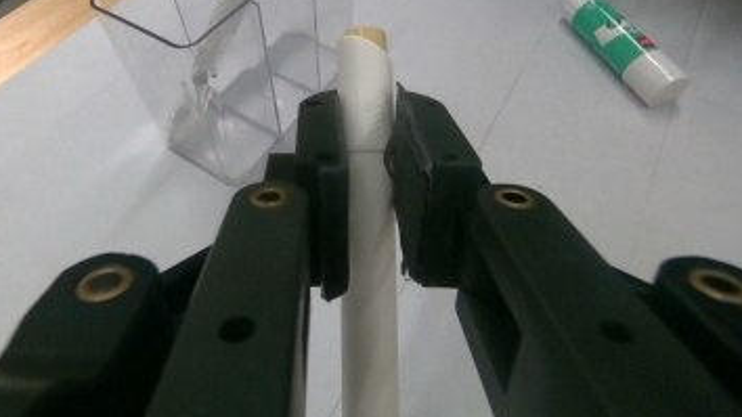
Query: In relation to the small white cap at <655, 76>, is the white paper-wrapped stick at <369, 390> right or left in the image?
1: left
2: right
Result: 1
Query: Look at the small white cap at <655, 76>. Is the white paper-wrapped stick at <369, 390> farther from the camera than that, or closer?
1: closer
2: farther
Result: 1
Query: Up or down in the image: which way must the white paper-wrapped stick at <369, 390> move to reach the small white cap at <655, 76>?
1: down
2: up
Result: 2
Query: Is the small white cap at <655, 76> narrow enough to fit between fingers with a 3 inches opening?
1: Yes
2: No
Result: 1
